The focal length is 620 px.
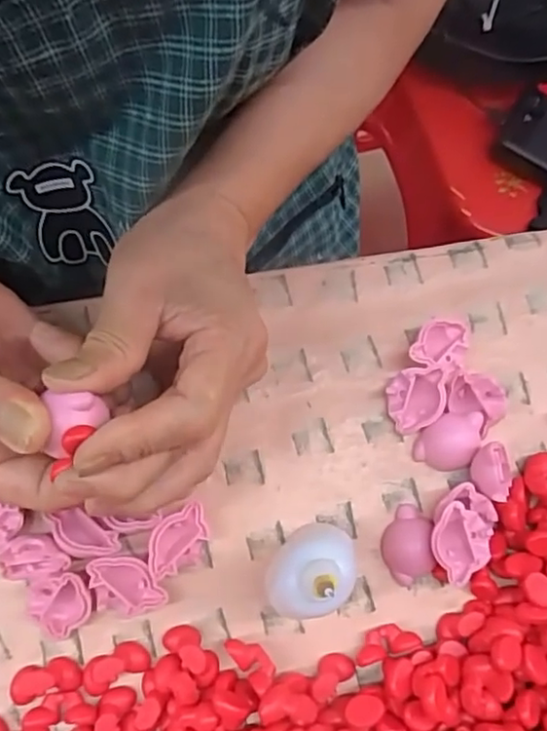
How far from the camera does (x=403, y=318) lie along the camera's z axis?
32.8cm

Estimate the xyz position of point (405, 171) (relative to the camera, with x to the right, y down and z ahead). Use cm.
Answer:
(14.7, -21.1, 70.5)

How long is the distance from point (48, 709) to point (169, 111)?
263mm

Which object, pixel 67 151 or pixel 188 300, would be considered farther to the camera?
pixel 67 151

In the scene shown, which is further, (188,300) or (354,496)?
(354,496)

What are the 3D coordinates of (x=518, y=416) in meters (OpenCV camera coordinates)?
(0.128, 0.027, 0.318)

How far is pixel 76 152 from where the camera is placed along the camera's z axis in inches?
11.64

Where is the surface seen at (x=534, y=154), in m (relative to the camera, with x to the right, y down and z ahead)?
(0.258, -0.204, 0.624)

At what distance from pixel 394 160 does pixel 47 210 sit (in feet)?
1.610

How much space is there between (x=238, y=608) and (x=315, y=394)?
0.113 meters

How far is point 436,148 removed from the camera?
0.660 m

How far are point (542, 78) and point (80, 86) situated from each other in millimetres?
558

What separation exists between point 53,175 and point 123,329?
10.5 centimetres

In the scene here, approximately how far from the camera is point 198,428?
0.227m

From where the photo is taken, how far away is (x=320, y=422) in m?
0.312

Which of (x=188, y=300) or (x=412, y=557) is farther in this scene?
(x=412, y=557)

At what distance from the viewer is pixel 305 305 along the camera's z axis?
1.084ft

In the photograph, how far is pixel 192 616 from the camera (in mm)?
287

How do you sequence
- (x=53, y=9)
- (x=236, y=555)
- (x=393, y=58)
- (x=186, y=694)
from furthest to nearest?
1. (x=393, y=58)
2. (x=236, y=555)
3. (x=186, y=694)
4. (x=53, y=9)

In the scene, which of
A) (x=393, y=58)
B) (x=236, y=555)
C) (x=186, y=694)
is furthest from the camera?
(x=393, y=58)

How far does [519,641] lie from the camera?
0.261m

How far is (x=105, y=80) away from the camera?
25.9 cm

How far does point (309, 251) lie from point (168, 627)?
27.6cm
